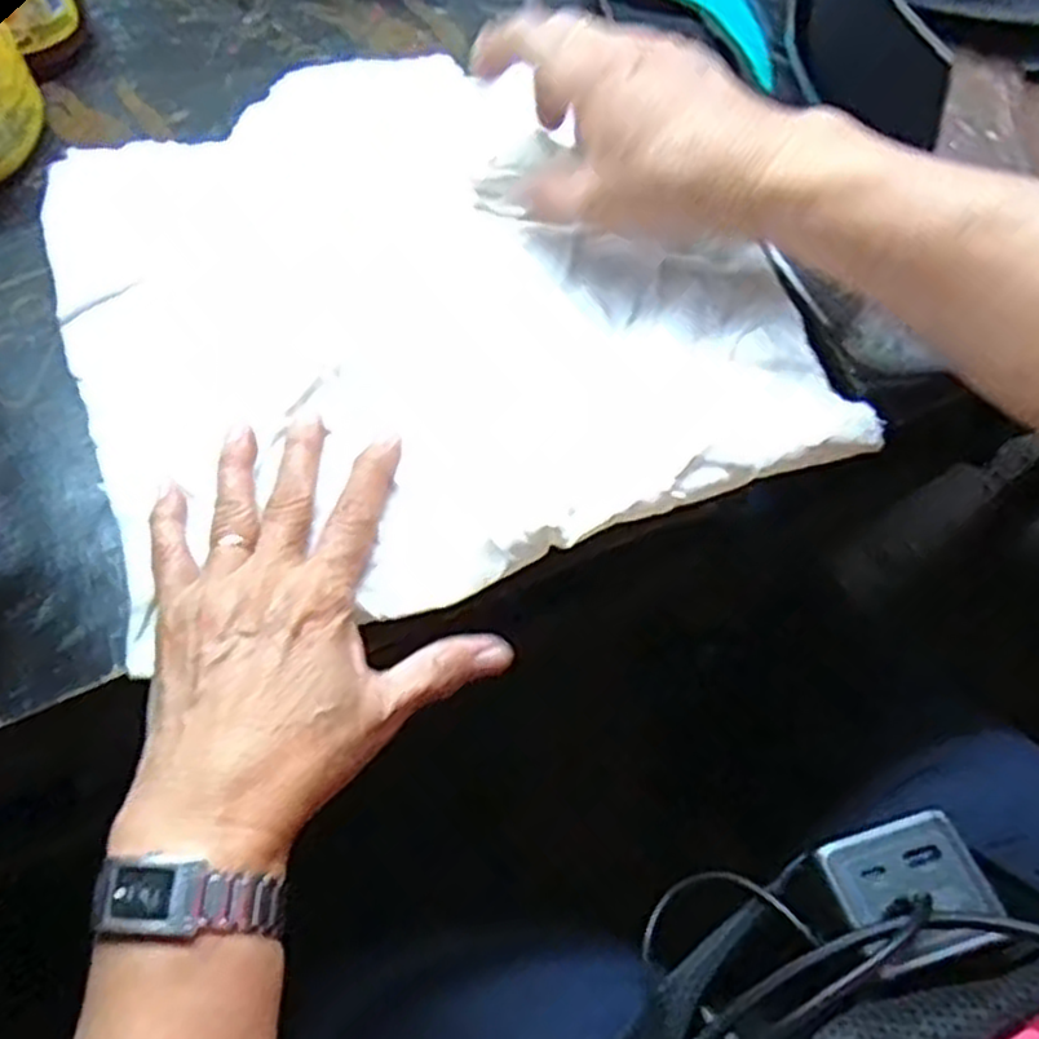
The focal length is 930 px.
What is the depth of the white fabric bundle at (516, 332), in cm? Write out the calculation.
Endpoints: (127, 673), (864, 404)
Physical size ≈ 35.0 cm
Size in the image = sqrt((864 - 127)^2 + (673 - 404)^2) = 785 px
Distance = focal length * physical size / size in the image = 930 * 35.0 / 785 = 41.5 cm
